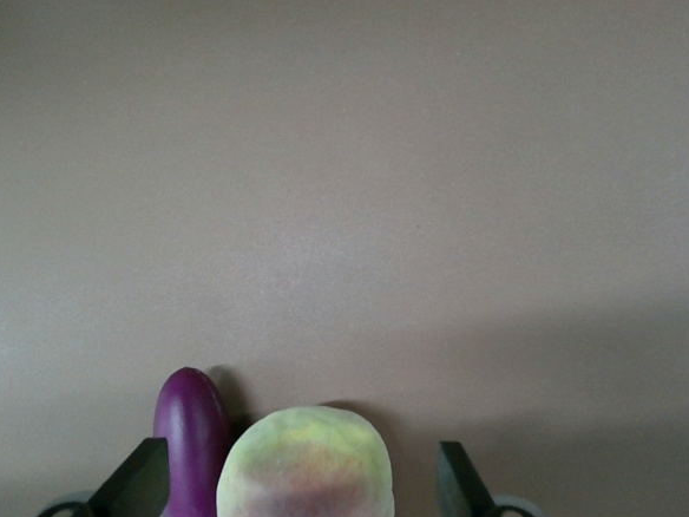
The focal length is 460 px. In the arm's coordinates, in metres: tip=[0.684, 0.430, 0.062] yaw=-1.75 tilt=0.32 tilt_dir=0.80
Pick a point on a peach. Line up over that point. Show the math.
Peach: pixel (303, 495)
Where the gripper would land: (316, 442)
Offset right in the picture ~ -0.002 m
Offset up in the picture ~ -0.017 m
Picture right, in the arm's axes = (cos(yaw), sin(yaw)) = (cos(-1.75), sin(-1.75)) = (-0.178, -0.984)
Picture up, in the arm's axes = (-sin(yaw), cos(yaw)) = (0.984, -0.178)
Move = offset right * picture right + offset up * picture up = -0.002 * (-0.178, -0.984) + (-0.017) * (0.984, -0.178) = (-0.016, 0.005) m
Goal = tip + move = (0.684, 0.430) + (-0.016, 0.005) = (0.668, 0.435) m
Length of the move = sqrt((-0.016)**2 + 0.005**2) = 0.017 m
Lined up already (within 0.02 m)? 0.017 < 0.02, so yes
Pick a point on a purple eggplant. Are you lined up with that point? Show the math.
Purple eggplant: pixel (190, 412)
Where the gripper would land: (316, 442)
Offset right in the picture ~ -0.068 m
Offset up in the picture ~ 0.004 m
Picture right, in the arm's axes = (cos(yaw), sin(yaw)) = (cos(-1.75), sin(-1.75)) = (-0.178, -0.984)
Picture up, in the arm's axes = (-sin(yaw), cos(yaw)) = (0.984, -0.178)
Move = offset right * picture right + offset up * picture up = -0.068 * (-0.178, -0.984) + 0.004 * (0.984, -0.178) = (0.016, 0.066) m
Goal = tip + move = (0.684, 0.430) + (0.016, 0.066) = (0.700, 0.496) m
Length of the move = sqrt(0.016**2 + 0.066**2) = 0.068 m
Lined up (within 0.02 m)? 0.068 >= 0.02, so no
